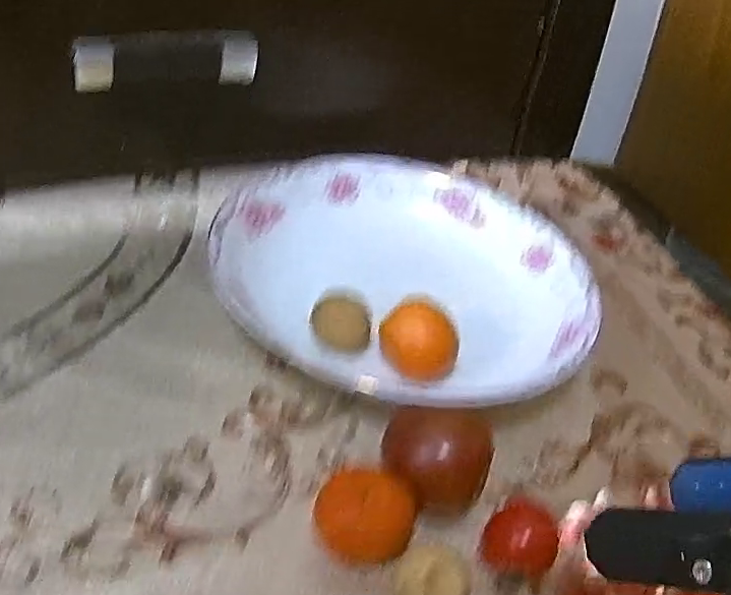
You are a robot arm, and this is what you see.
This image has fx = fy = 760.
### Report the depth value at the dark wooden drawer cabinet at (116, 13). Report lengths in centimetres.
35 centimetres, roughly.

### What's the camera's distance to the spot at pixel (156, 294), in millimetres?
350 millimetres from the camera.

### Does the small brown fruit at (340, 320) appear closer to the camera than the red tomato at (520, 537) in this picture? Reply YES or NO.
NO

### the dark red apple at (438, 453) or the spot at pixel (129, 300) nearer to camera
Looks like the dark red apple at (438, 453).

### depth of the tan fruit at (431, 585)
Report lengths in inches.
I'd estimate 9 inches.

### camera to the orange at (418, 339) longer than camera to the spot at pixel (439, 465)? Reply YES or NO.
YES

